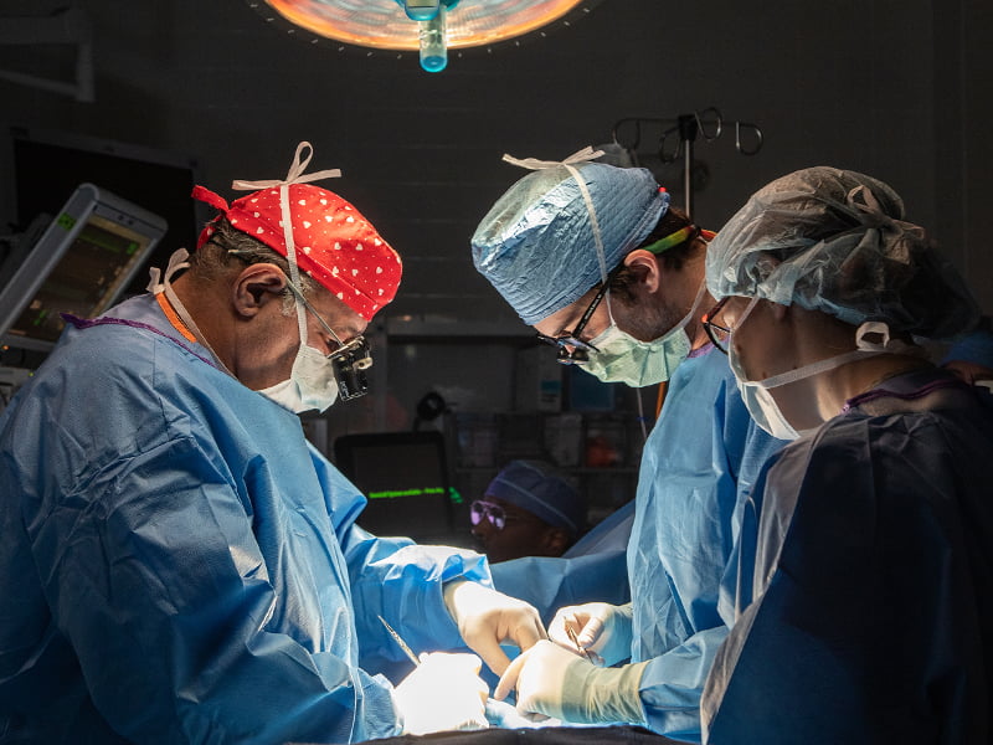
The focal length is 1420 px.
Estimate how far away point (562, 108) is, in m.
3.551
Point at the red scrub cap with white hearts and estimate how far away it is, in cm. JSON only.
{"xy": [314, 234], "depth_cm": 169.0}
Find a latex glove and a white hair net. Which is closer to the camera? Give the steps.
Latex glove: at (572, 687), depth ~ 160.1 cm
White hair net: at (840, 256), depth ~ 138.8 cm
Compare the depths: 138.8 < 160.1
Closer: white hair net
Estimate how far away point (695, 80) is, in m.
3.574
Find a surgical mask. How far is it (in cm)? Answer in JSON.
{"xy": [762, 394], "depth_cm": 148.9}
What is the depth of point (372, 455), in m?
2.930
